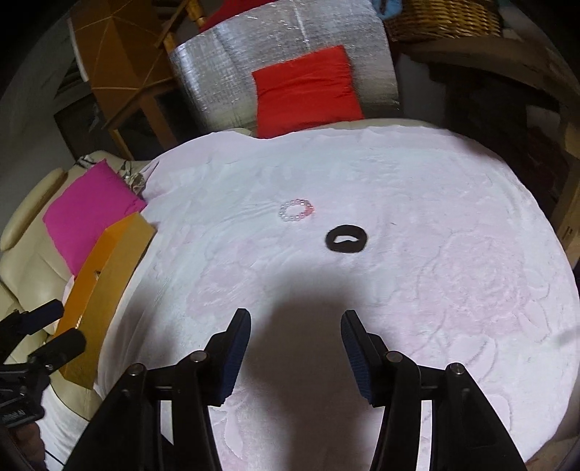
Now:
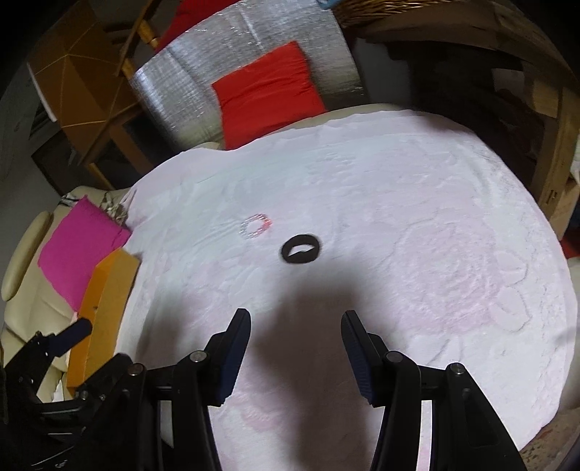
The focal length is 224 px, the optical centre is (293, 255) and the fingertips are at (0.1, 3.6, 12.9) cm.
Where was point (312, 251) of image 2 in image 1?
[359, 242]
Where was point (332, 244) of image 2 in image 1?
[378, 239]
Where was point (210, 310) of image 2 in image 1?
[239, 288]
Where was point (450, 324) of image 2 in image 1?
[488, 327]
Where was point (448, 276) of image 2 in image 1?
[486, 284]
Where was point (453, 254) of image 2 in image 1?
[490, 264]
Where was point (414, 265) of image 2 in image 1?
[457, 269]
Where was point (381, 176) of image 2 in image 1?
[425, 185]
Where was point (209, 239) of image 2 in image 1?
[241, 217]
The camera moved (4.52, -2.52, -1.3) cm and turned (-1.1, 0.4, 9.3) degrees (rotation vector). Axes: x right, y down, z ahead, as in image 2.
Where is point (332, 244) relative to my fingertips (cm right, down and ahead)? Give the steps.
Same point in image 1: (378, 239)
Lens distortion: too large to triangulate
Estimated depth ≈ 24.5 cm
Right of the camera = (x − centre x) × depth ÷ focal length = (332 − 293) × 24.5 ÷ 224 = 4.3 cm
Down from the camera = (y − centre y) × depth ÷ focal length = (244 − 255) × 24.5 ÷ 224 = -1.2 cm
From the fingertips = (right, down, depth) − fingertips = (4.3, -1.2, 24.5) − (0.1, 3.6, 12.9) = (4.2, -4.8, 11.6) cm
Between the fingers? no
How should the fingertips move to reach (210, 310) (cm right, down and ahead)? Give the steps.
Same point in image 1: (239, 288)
Lens distortion: too large to triangulate
Estimated depth ≈ 25.3 cm
Right of the camera ≈ -10.0 cm
Down from the camera ≈ 6.7 cm
From the fingertips = (right, down, depth) − fingertips = (-10.0, 6.7, 25.3) − (0.1, 3.6, 12.9) = (-10.1, 3.1, 12.4) cm
Between the fingers? no
